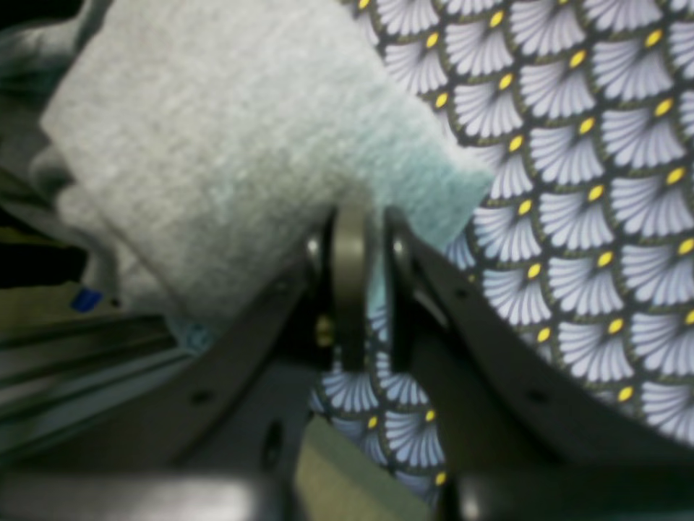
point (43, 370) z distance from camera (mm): 256
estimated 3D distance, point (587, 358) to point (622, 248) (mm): 48
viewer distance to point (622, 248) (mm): 154
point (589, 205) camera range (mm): 157
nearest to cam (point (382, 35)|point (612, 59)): point (612, 59)
